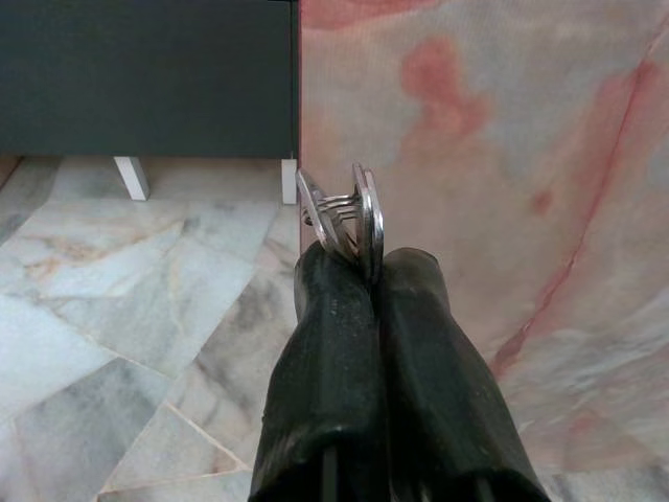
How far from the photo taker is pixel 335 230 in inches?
3.33

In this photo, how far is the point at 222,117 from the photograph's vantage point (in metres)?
0.83

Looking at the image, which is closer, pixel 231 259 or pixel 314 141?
pixel 314 141

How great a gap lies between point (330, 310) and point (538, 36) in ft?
0.39

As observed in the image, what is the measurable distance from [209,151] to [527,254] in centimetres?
78.8

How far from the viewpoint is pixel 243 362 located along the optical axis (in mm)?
832

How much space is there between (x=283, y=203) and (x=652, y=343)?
91.8 cm

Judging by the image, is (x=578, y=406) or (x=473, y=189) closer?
(x=473, y=189)

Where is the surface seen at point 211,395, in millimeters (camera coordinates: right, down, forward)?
(-234, 272, 787)

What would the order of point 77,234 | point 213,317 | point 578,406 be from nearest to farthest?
point 578,406 → point 213,317 → point 77,234

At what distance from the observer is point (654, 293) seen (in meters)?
0.24

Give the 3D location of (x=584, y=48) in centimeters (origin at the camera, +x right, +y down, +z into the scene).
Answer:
(8.1, -6.6, 13.6)

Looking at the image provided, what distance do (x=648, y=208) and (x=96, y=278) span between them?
1.01 m

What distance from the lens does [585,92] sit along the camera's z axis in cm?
14.8

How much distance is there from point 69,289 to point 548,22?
103.0 centimetres

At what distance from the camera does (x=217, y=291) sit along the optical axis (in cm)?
93.2

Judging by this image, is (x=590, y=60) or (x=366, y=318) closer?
(x=366, y=318)

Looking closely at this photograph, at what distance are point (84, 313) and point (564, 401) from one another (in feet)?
2.94

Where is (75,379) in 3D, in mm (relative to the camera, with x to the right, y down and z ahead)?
(-494, 244, 793)

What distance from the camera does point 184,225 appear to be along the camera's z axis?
104.4 cm

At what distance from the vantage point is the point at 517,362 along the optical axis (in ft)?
0.96

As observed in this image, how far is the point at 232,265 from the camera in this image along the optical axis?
978 millimetres

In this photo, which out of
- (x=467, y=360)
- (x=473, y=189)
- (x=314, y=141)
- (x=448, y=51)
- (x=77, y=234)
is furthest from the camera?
(x=77, y=234)
